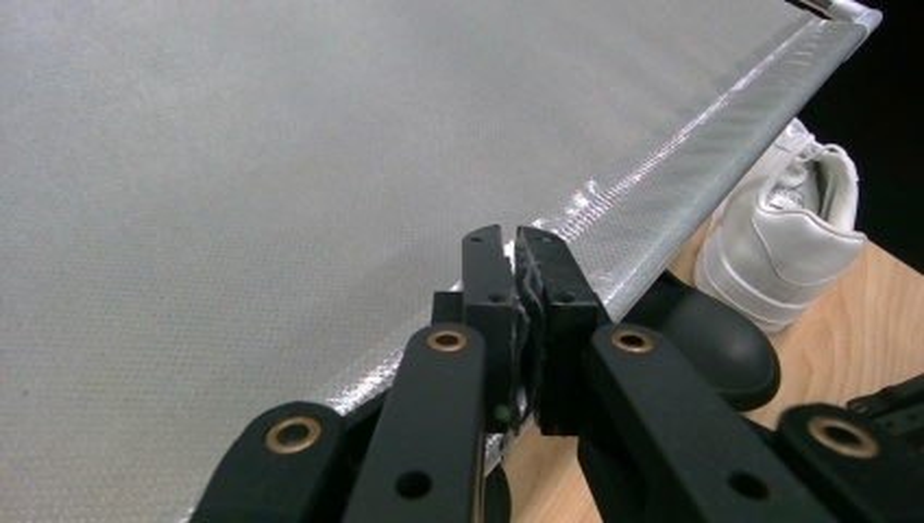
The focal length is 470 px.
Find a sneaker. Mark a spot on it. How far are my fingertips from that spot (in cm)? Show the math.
Where the fingertips would meet: at (502, 292), depth ≈ 11.4 cm
Sneaker: at (783, 242), depth ≈ 31.7 cm
Forward = object depth - fingertip depth = 31.7 - 11.4 = 20.3 cm
Right of the fingertips ≈ 20.7 cm
Down from the fingertips ≈ -2.0 cm
Straight-line distance = √(forward² + right² + down²) = √(20.3² + 20.7² + (-2.0)²) = 29.1 cm
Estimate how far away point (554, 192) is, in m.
0.171
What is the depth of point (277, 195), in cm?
15.6
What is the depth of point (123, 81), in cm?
17.2
